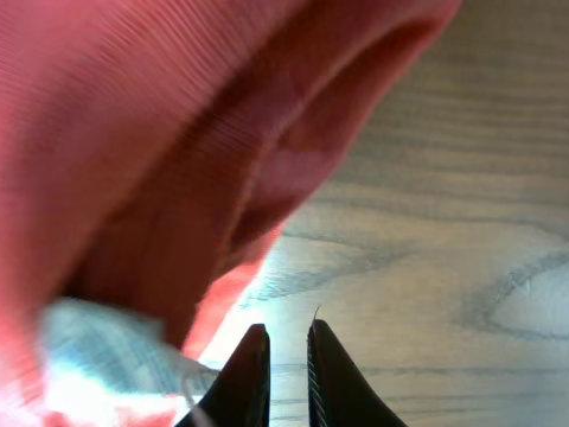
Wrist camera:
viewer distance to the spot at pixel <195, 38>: 10.2 centimetres
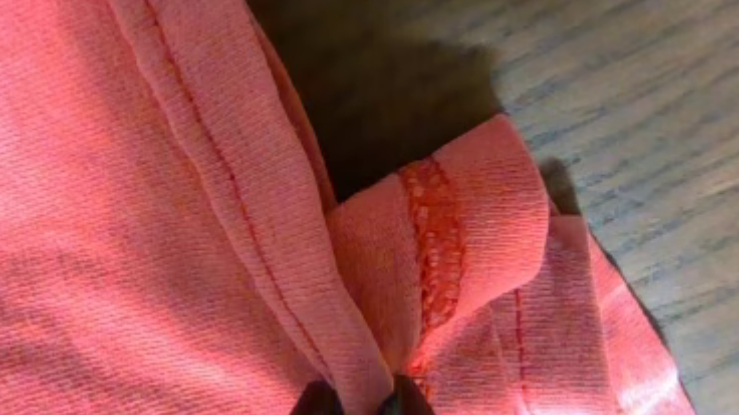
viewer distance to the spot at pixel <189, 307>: 10.3 centimetres
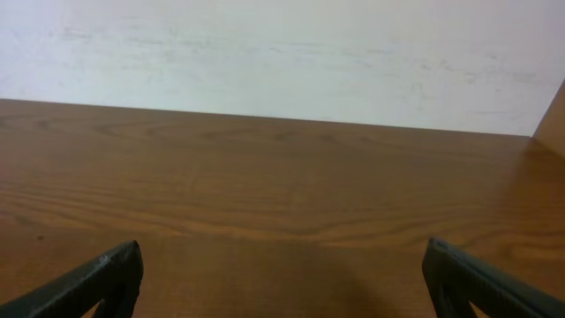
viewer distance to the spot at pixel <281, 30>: 51.7 centimetres
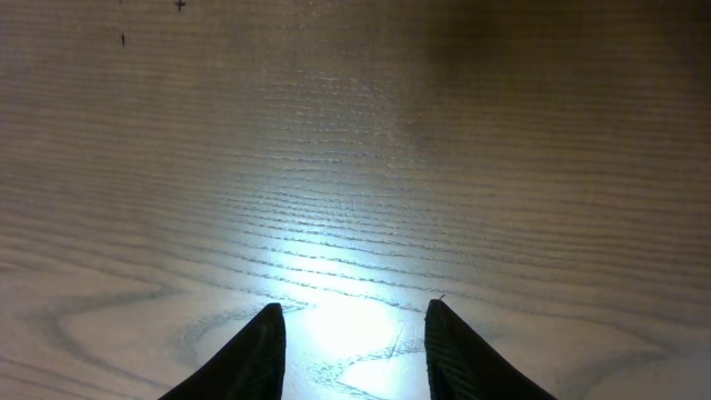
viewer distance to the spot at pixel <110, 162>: 20.8 centimetres
